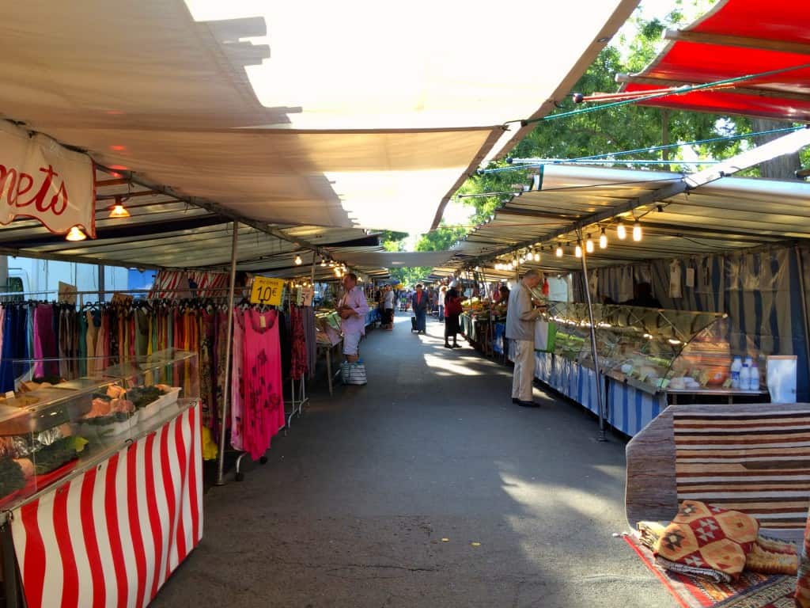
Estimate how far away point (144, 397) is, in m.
4.047
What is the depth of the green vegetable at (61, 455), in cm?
297.7
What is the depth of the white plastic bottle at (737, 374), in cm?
686.7
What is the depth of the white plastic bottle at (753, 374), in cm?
671.1
